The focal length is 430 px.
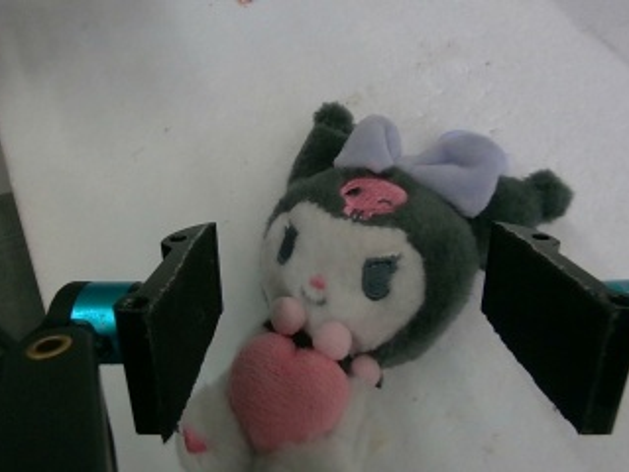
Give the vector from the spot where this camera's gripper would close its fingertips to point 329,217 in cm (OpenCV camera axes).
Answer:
(-0.3, -1.1, 0.1)

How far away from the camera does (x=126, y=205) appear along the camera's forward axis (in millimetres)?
188

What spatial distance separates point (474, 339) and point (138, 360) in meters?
0.114

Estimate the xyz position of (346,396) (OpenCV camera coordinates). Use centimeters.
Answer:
(0.8, 4.0, 10.6)

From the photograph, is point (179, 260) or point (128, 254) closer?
point (179, 260)

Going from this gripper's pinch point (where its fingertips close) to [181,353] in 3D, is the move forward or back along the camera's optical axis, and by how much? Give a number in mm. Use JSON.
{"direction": "back", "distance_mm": 33}

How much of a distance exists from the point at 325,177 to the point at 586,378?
79mm

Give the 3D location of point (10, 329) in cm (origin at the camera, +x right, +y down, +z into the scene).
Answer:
(-18.2, 5.6, 25.2)

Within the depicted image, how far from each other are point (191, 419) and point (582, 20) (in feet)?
0.726

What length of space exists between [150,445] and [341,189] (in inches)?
4.34

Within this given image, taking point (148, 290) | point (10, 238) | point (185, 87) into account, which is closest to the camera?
point (148, 290)

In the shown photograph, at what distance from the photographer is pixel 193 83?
21.0 cm

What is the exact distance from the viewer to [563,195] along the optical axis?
136mm

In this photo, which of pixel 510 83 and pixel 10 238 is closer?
pixel 510 83

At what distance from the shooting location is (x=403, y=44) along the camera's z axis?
200mm

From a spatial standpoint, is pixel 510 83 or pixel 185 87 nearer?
pixel 510 83

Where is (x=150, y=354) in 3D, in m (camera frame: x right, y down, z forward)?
(-0.026, 0.019, 0.068)

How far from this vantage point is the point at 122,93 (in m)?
0.215

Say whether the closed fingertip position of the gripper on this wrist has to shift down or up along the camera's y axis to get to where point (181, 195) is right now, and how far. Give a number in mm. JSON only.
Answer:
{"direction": "up", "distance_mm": 24}

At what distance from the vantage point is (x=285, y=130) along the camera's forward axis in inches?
7.49

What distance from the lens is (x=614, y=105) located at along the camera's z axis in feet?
0.561

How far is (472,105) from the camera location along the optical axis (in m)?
0.181

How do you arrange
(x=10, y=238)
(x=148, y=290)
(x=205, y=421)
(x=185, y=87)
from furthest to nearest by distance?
(x=10, y=238), (x=185, y=87), (x=205, y=421), (x=148, y=290)

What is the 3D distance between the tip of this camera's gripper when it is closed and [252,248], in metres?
0.067

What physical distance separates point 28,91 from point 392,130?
206mm

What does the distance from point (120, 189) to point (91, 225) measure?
0.020 meters

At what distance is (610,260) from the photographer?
0.487 feet
